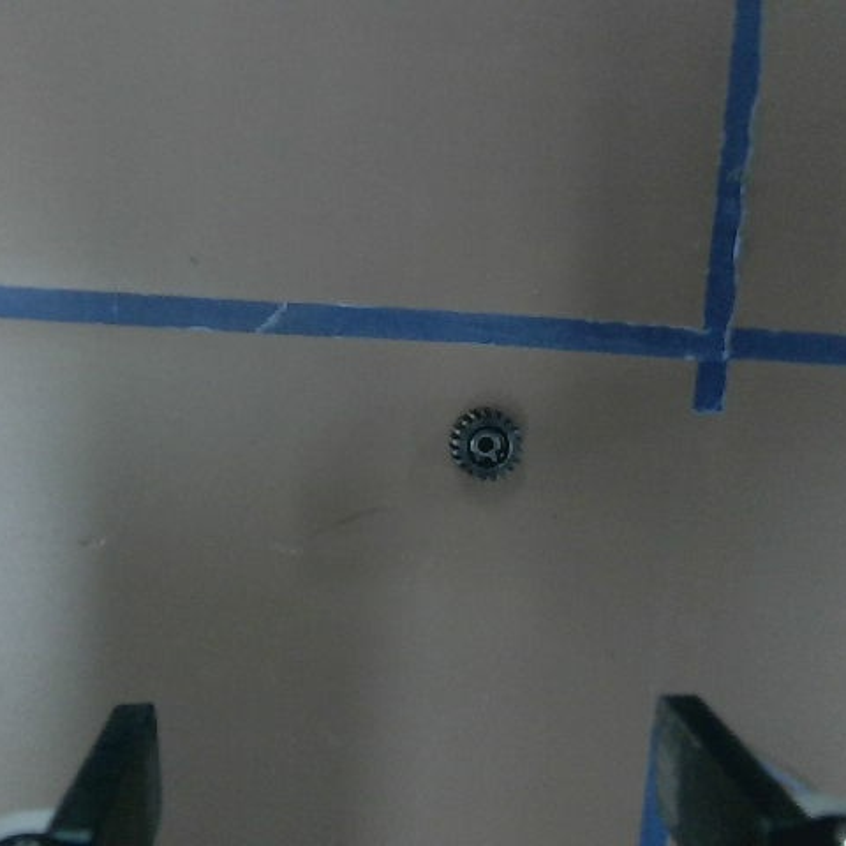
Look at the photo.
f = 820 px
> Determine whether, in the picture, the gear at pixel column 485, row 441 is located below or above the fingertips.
Above.
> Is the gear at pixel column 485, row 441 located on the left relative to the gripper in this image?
No.
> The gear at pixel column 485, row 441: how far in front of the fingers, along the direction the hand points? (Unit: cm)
10.2
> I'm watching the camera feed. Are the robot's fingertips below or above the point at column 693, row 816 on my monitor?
Above.
